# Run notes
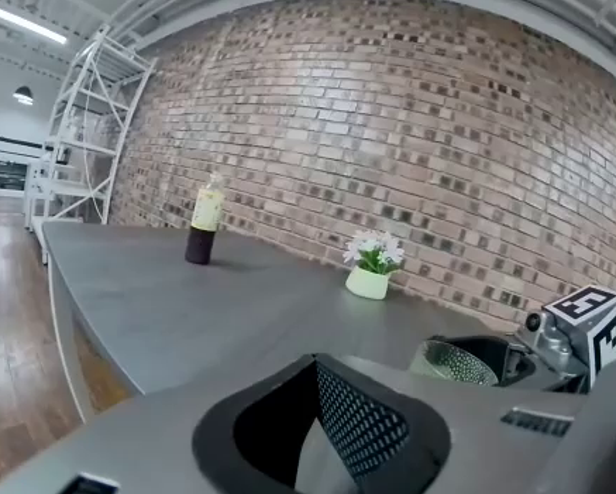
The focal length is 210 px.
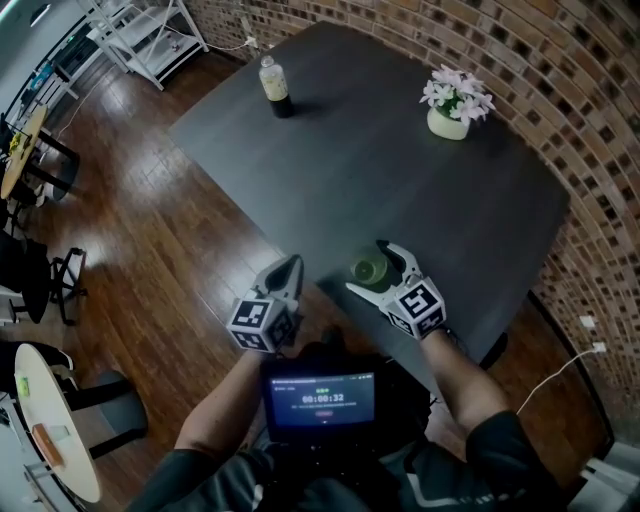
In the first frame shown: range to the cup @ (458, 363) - 171 millimetres.
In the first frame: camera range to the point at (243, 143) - 1046 millimetres.
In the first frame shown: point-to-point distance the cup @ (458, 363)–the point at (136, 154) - 2215 millimetres.
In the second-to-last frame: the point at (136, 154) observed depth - 1434 millimetres.
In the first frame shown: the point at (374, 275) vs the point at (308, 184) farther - The point at (308, 184).
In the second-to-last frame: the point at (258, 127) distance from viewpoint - 1012 millimetres.
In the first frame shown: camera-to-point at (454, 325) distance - 557 millimetres.
